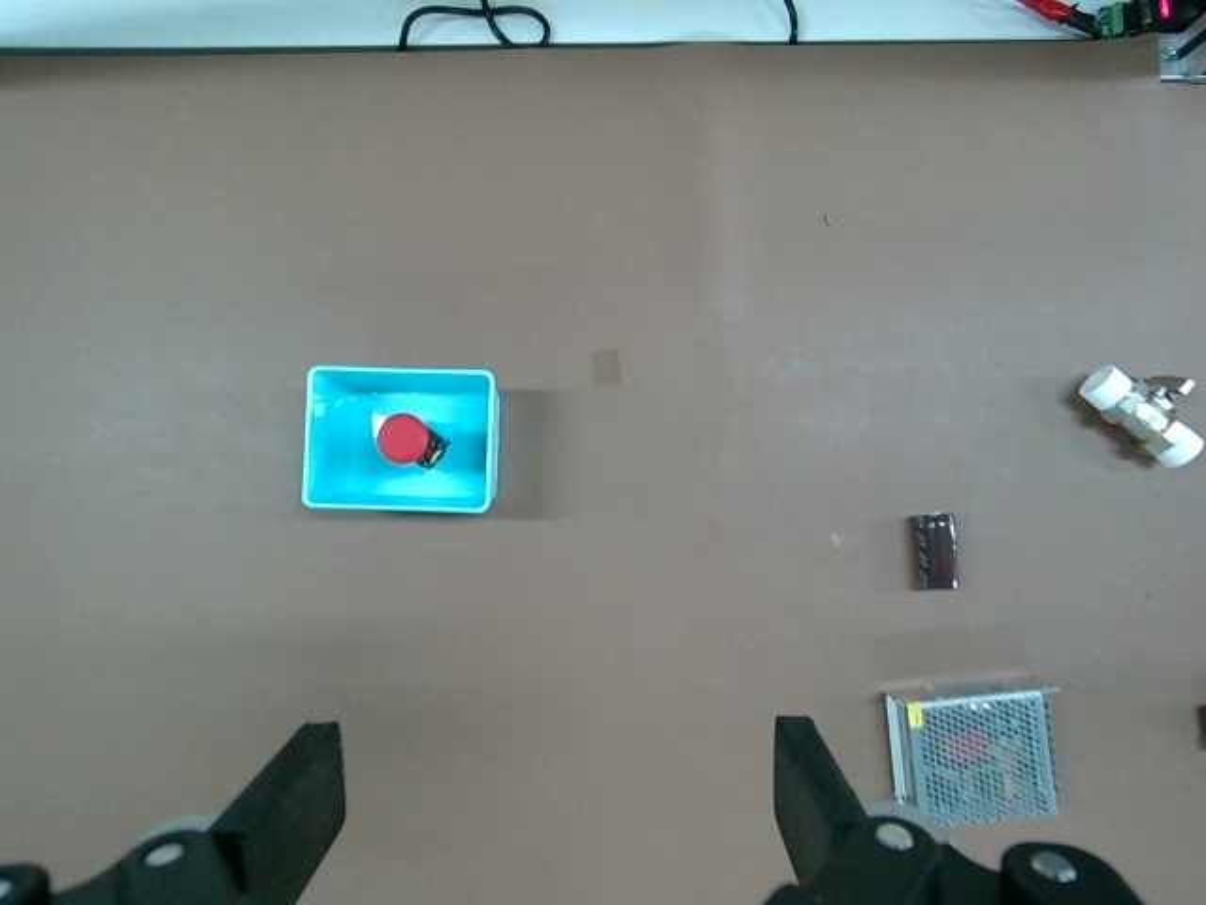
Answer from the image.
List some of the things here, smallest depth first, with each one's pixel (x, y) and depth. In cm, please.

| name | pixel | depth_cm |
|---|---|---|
| metal power supply | [961, 755] | 57.8 |
| white plastic valve | [1144, 408] | 58.6 |
| blue plastic tray | [343, 468] | 61.3 |

